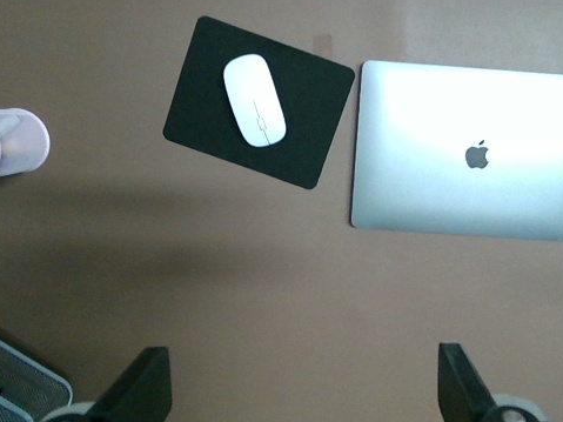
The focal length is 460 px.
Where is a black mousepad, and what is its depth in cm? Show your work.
Position in the image: (312, 84)
Edge pixels: (180, 75), (335, 130)
Size in pixels = √((335 − 180)² + (130 − 75)²) = 164 px
Real size ≈ 20.6 cm
Distance from the camera = focal length × real size / size in pixels = 460 × 20.6 / 164 = 57.8 cm
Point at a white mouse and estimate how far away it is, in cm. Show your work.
Position in the image: (252, 92)
Edge pixels: (240, 57), (269, 145)
Size in pixels = √((269 − 240)² + (145 − 57)²) = 93 px
Real size ≈ 11.2 cm
Distance from the camera = focal length × real size / size in pixels = 460 × 11.2 / 93 = 55.4 cm
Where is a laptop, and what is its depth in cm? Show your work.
Position in the image: (468, 151)
Edge pixels: (470, 234), (482, 69)
Size in pixels = √((482 − 470)² + (234 − 69)²) = 165 px
Real size ≈ 20.7 cm
Distance from the camera = focal length × real size / size in pixels = 460 × 20.7 / 165 = 57.7 cm
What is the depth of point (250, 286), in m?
0.603
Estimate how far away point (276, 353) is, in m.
0.614
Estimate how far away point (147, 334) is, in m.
0.611
